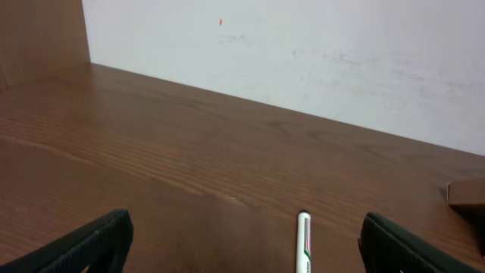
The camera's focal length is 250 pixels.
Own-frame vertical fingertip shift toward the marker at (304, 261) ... Down.
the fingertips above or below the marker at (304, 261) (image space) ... Above.
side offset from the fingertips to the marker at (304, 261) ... 6.3 centimetres to the right.
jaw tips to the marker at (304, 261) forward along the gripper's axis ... 10.1 centimetres.
